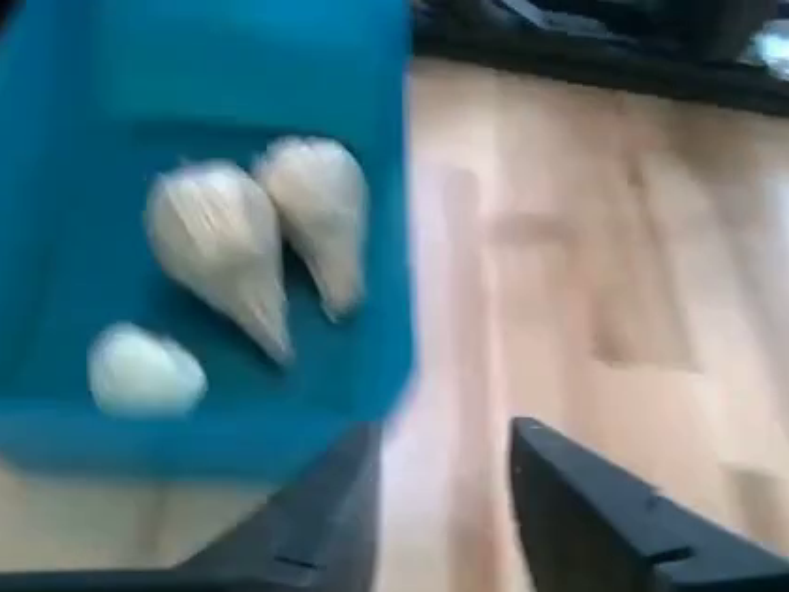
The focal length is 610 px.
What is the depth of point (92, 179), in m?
0.24
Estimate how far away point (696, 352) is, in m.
0.25
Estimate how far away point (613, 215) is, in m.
0.28
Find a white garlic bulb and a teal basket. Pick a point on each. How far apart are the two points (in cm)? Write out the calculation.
White garlic bulb: at (309, 171), depth ≈ 21.9 cm
Teal basket: at (130, 87), depth ≈ 25.1 cm
Difference across the image ≈ 9.0 cm
Depth difference = 25.1 − 21.9 = 3.2 cm
Total distance = √(difference across the image² + depth difference²) = √(9.0² + 3.2²) = 9.6 cm
